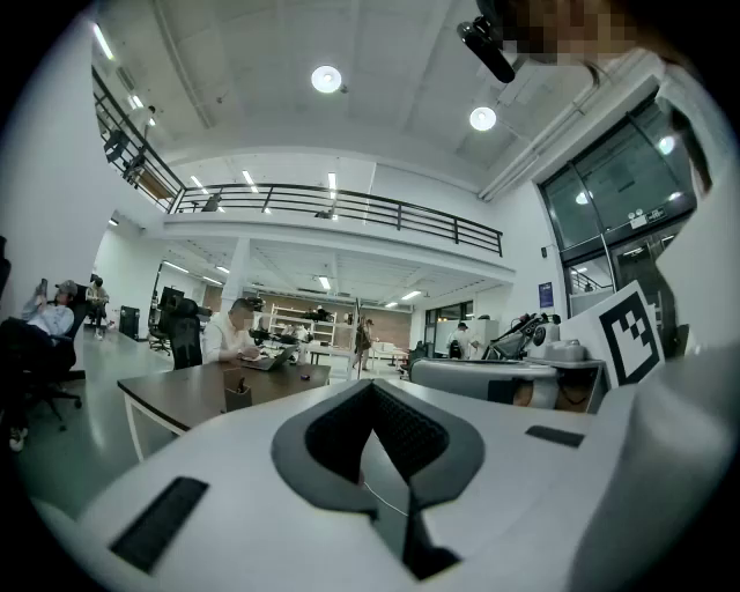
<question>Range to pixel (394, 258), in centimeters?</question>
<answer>292.7 cm</answer>
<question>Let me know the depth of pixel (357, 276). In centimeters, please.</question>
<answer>469.4 cm</answer>
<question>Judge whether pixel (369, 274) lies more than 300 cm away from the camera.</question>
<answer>yes</answer>
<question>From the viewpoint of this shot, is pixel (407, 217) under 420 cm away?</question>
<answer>yes</answer>
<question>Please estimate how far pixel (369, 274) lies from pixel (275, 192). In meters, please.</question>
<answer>2.840 m</answer>
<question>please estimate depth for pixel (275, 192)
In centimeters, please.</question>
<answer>291.7 cm</answer>
